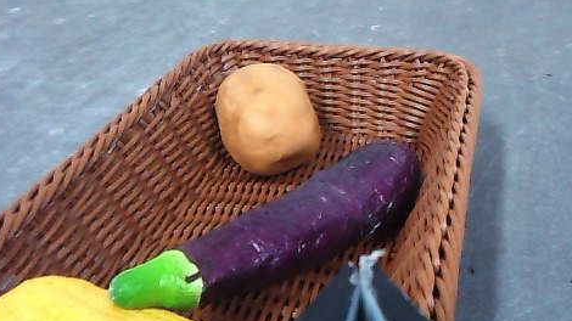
Which of the brown potato located at x=269, y=119 and the purple eggplant located at x=296, y=225 is at the front, depth-wise?
(1) the purple eggplant (2) the brown potato
(1)
Width across the purple eggplant located at x=296, y=225, please.
(1) 7 centimetres (2) 1 centimetre (3) 3 centimetres (4) 2 centimetres
(3)
Along the viewing direction, how far away is the brown wicker basket located at x=113, y=173?
(1) 28 centimetres (2) 53 centimetres
(1)
How wide is the brown potato located at x=269, y=119 from the gripper's point of view?
(1) 11 centimetres (2) 6 centimetres
(2)
Next, the distance between the brown potato located at x=269, y=119 and the brown wicker basket located at x=113, y=173.
(1) 18 centimetres (2) 8 centimetres
(2)
